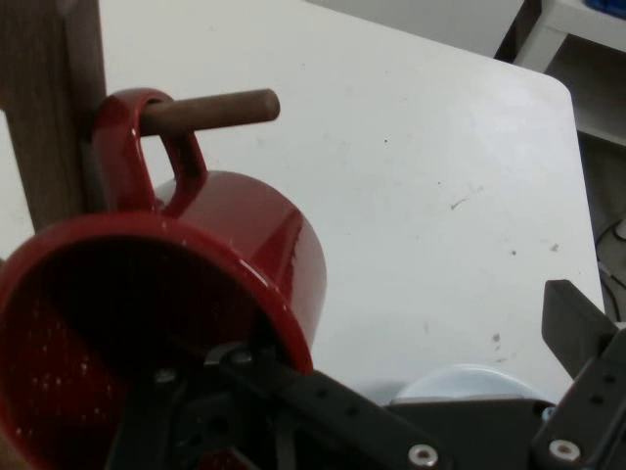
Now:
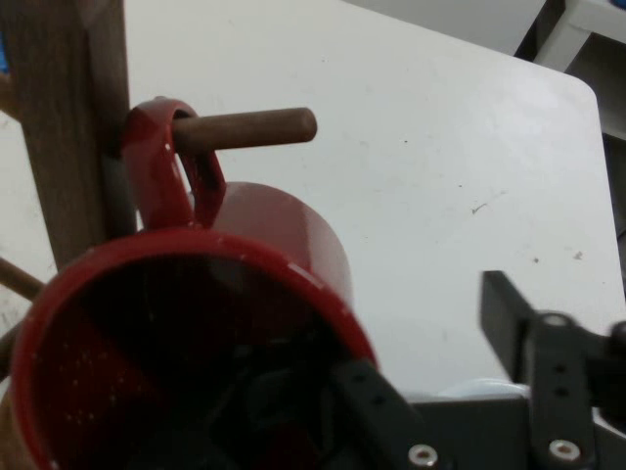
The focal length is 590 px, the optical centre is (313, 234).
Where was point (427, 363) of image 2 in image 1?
[409, 353]
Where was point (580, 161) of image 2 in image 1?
[556, 157]
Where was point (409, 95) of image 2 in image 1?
[389, 95]
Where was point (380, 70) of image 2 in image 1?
[360, 72]
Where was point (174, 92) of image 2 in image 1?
hidden
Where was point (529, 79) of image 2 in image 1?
[506, 79]
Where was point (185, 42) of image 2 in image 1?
[168, 46]
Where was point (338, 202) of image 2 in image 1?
[321, 199]
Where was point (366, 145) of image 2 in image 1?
[347, 144]
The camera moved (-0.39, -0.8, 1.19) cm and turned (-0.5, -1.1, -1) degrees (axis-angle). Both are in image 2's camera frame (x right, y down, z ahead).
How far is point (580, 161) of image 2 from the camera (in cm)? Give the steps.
Same point in image 1: (556, 157)
Lens distortion: small
Corrected for the turn = (556, 157) rotated by (0.5, 1.1, 1) degrees = (571, 155)
Shift in x = 571 − 580 = -9 px, too small to triangulate
Estimated depth ≈ 63.9 cm
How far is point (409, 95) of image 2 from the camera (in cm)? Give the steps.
Same point in image 1: (389, 95)
Lens distortion: small
Corrected for the turn = (389, 95) rotated by (0.5, 1.1, 1) degrees = (403, 91)
Shift in x = 403 − 409 = -6 px, too small to triangulate
Estimated depth ≈ 63.6 cm
